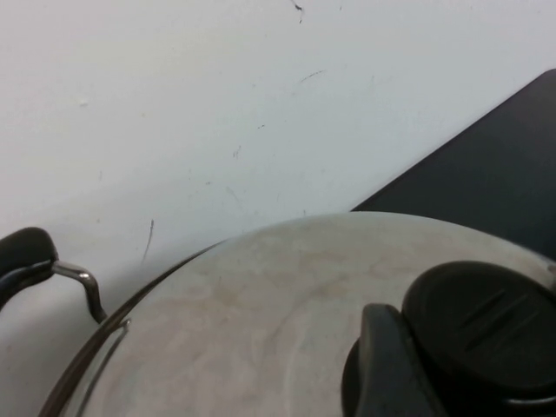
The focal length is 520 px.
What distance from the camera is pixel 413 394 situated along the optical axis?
77mm

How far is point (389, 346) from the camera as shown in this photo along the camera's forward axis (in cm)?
9.1

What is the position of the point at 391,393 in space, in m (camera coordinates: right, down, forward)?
(0.017, 0.026, 0.078)

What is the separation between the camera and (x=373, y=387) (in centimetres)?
7.9

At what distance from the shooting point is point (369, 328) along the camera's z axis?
10.0 cm

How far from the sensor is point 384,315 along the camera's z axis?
10.4cm

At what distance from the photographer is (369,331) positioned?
99 mm

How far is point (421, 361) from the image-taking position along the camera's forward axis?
0.09 metres

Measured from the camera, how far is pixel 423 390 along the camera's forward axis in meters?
0.08

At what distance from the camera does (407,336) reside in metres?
0.10
